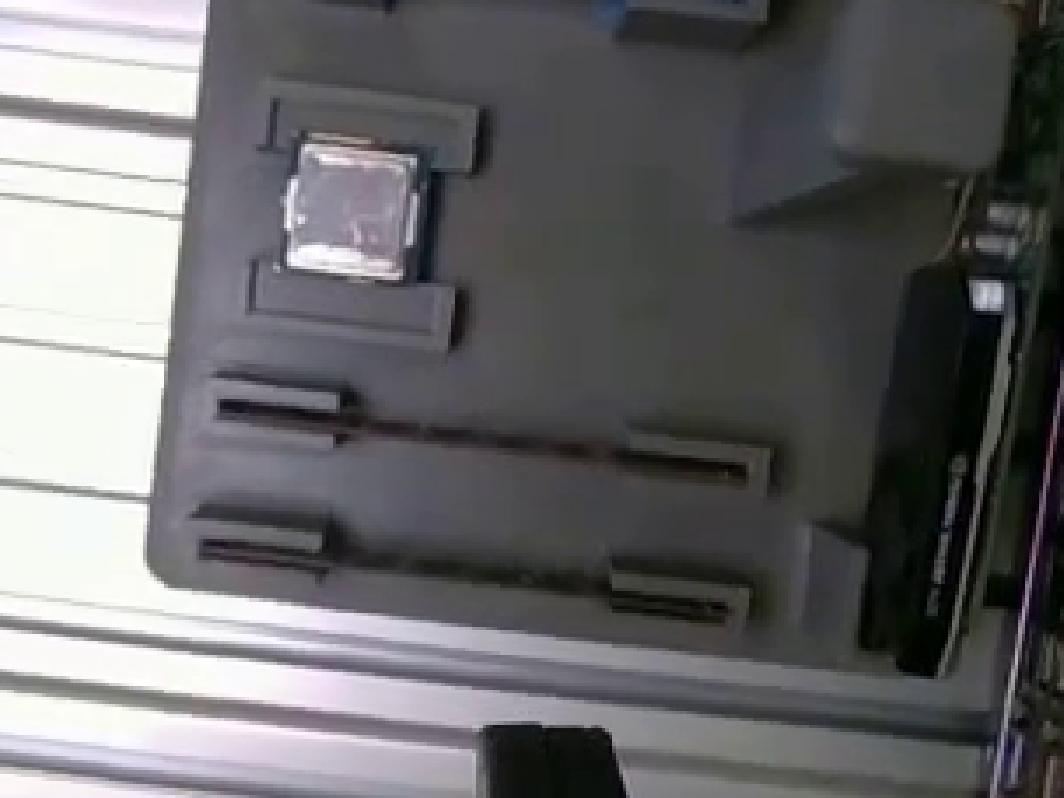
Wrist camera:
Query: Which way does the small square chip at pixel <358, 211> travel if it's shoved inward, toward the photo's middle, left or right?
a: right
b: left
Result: a
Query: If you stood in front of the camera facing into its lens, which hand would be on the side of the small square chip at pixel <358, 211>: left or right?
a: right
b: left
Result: a
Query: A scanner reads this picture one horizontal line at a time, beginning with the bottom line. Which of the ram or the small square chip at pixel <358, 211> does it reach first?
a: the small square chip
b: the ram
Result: b
